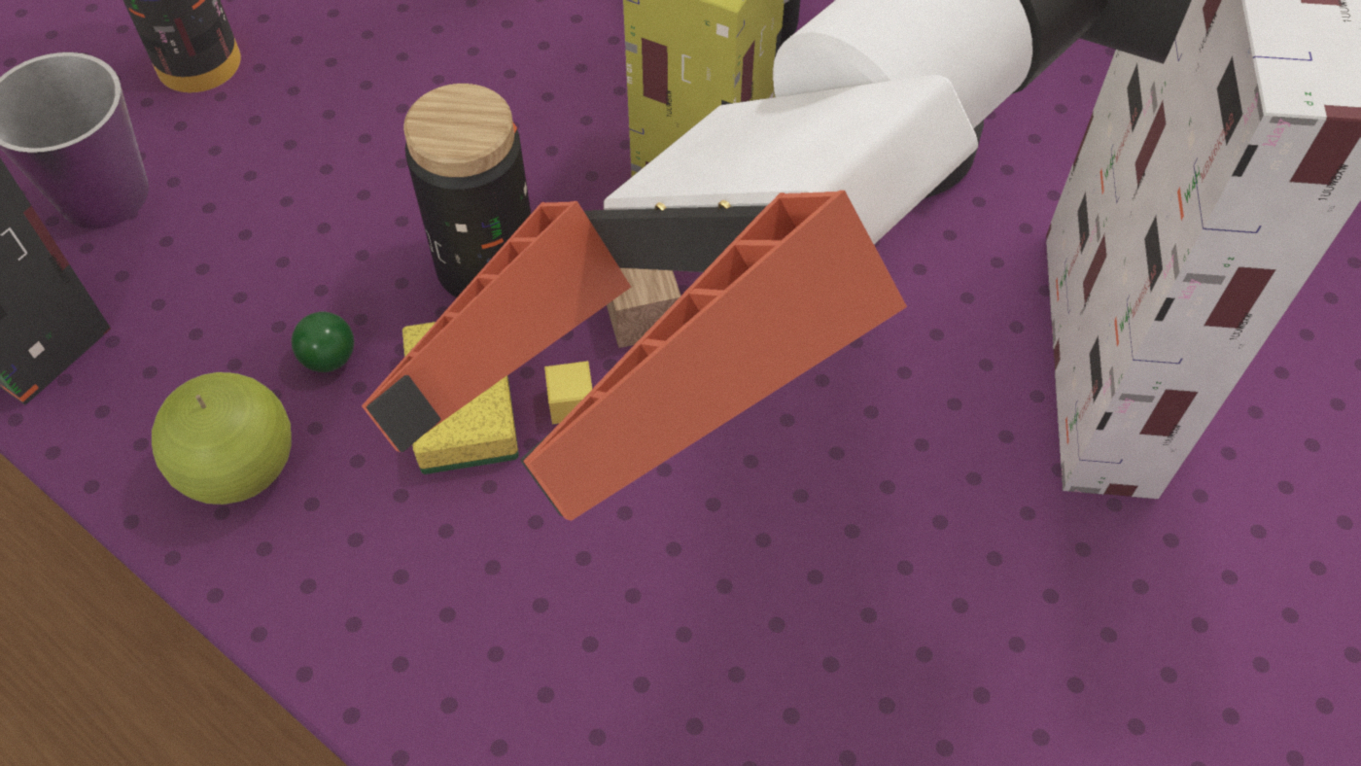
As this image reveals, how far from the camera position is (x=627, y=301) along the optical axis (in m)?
0.77

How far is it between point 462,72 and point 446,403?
0.58 meters

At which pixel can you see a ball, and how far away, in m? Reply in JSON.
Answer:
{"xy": [323, 341], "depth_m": 0.764}

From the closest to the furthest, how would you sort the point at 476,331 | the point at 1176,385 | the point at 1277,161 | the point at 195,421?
1. the point at 476,331
2. the point at 1277,161
3. the point at 1176,385
4. the point at 195,421

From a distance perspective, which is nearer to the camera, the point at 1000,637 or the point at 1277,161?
the point at 1277,161

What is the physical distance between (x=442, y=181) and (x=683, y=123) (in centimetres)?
15.2

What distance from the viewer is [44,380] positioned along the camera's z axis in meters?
0.78

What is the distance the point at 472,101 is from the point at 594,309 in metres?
0.34

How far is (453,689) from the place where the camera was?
2.253ft

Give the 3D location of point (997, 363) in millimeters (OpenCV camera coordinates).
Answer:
(193, -12, 795)

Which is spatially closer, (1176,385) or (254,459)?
(1176,385)

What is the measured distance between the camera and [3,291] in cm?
72.1

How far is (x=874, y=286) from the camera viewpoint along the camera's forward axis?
315mm

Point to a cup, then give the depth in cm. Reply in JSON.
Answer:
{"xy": [61, 113], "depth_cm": 84.1}

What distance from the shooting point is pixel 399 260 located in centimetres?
83.7

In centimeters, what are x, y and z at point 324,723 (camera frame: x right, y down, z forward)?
(-18.4, 17.6, 67.7)

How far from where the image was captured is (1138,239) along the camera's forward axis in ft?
2.10

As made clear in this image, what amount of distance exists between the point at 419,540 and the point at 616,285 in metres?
0.35

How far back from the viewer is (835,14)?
391 millimetres
